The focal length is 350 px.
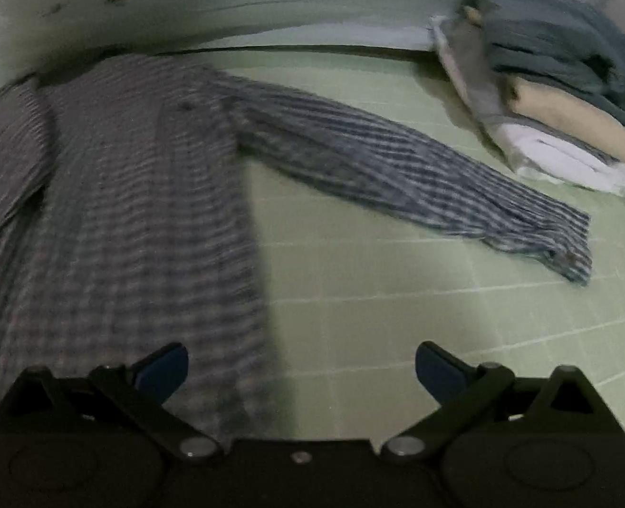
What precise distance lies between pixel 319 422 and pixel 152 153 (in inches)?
10.59

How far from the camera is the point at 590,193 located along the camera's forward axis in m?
0.345

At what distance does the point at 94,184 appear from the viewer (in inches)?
10.06

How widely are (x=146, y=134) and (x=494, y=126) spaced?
0.373 m

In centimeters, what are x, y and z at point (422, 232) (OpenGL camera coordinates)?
(8.3, 1.6, -25.9)

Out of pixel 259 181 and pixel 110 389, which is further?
pixel 259 181

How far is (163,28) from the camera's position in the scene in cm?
39.2

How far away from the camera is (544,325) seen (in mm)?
212

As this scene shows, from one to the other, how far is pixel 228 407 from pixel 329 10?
506 millimetres

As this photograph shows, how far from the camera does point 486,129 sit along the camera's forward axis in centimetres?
36.1

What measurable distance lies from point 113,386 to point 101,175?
0.257 metres

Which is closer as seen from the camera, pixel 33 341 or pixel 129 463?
pixel 129 463

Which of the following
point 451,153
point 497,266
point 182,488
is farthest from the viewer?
point 451,153

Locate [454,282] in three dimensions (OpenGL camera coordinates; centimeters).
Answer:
(9.8, -2.0, -23.0)

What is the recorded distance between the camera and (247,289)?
0.678 ft

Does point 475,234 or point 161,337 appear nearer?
point 161,337

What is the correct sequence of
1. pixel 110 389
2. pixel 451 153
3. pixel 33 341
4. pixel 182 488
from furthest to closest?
pixel 451 153, pixel 33 341, pixel 110 389, pixel 182 488

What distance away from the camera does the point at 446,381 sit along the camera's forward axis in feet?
0.327

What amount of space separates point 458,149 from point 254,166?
22.1 centimetres

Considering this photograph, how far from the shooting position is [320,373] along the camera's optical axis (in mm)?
180

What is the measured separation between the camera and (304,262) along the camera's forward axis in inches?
9.05

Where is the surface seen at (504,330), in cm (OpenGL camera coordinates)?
(12.7, -5.0, -20.7)

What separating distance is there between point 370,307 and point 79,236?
20.7 cm
